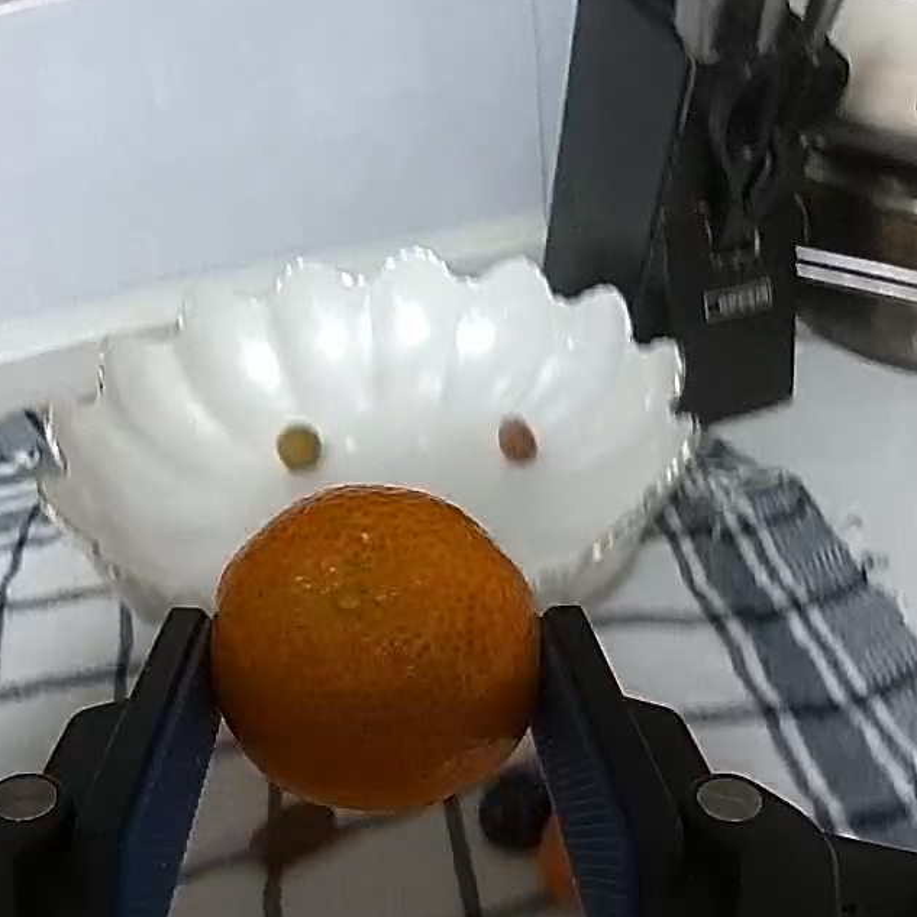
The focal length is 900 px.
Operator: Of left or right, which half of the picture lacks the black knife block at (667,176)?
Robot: Left
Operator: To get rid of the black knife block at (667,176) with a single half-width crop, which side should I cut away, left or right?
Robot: Right
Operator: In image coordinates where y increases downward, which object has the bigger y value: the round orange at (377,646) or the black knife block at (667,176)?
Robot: The round orange
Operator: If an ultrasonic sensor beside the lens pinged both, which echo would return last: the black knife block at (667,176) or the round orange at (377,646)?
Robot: The black knife block
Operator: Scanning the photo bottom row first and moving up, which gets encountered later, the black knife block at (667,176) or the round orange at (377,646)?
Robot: The black knife block
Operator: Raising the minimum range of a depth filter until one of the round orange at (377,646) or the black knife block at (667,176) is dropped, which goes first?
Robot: The round orange
